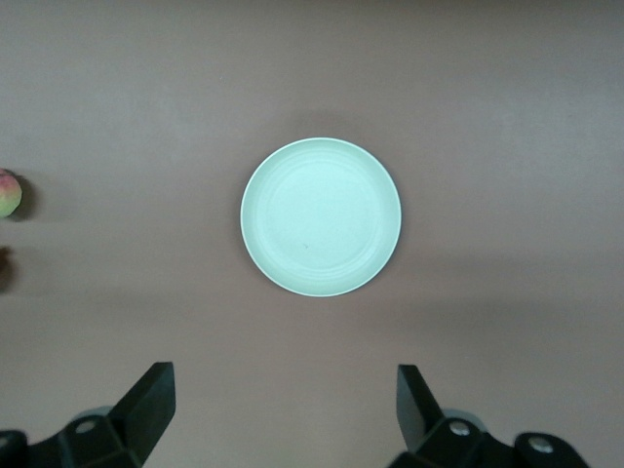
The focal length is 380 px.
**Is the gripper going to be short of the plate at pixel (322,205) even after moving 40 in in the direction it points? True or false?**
False.

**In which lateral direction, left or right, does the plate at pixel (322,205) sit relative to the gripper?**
right

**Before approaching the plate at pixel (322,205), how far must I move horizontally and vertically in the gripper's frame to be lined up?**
1.0 in to the right, 2.3 in up.

